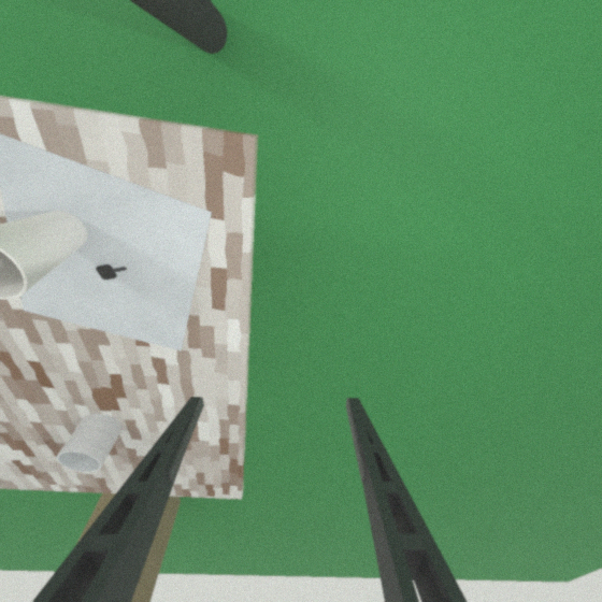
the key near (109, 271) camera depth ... 0.387 metres
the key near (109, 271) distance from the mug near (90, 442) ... 0.366 metres
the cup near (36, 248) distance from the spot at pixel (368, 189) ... 0.861 metres
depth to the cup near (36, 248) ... 0.281 metres
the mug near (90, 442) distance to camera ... 0.529 metres
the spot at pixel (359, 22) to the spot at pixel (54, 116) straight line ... 0.762 metres
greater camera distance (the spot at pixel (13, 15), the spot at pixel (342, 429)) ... The spot at pixel (342, 429)
